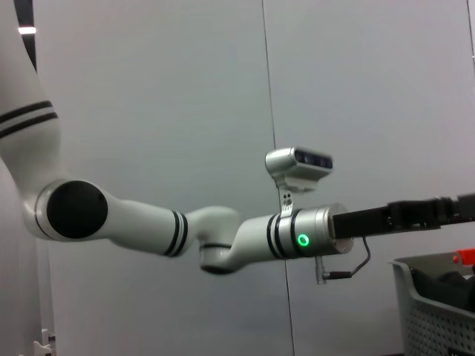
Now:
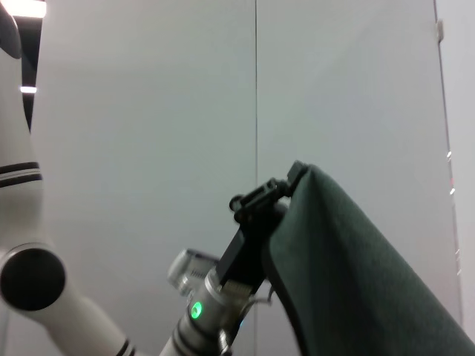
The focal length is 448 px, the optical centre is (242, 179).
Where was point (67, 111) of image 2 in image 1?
[69, 49]
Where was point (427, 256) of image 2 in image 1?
[448, 164]
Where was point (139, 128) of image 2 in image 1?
[144, 60]
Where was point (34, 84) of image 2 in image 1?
[32, 24]
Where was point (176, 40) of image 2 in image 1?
out of view
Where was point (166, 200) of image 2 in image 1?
[180, 132]
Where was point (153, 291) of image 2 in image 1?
hidden
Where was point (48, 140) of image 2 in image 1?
[54, 81]
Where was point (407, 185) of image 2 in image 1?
[426, 93]
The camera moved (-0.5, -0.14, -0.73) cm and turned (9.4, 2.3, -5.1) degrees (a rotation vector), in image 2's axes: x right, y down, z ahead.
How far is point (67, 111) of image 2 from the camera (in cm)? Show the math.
Same point in image 1: (69, 49)
Lens distortion: small
Corrected for the turn = (69, 49) rotated by (-9.4, -2.3, 5.1) degrees = (64, 109)
Disparity in x = 64 - 67 = -3 px, too small to triangulate
Depth by eye ≈ 79.3 cm
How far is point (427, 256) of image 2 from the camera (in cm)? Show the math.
Same point in image 1: (448, 164)
Lens distortion: small
Corrected for the turn = (448, 164) rotated by (-9.4, -2.3, 5.1) degrees = (426, 255)
Disparity in x = 426 - 427 = -1 px, too small to triangulate
Depth by eye ≈ 86.4 cm
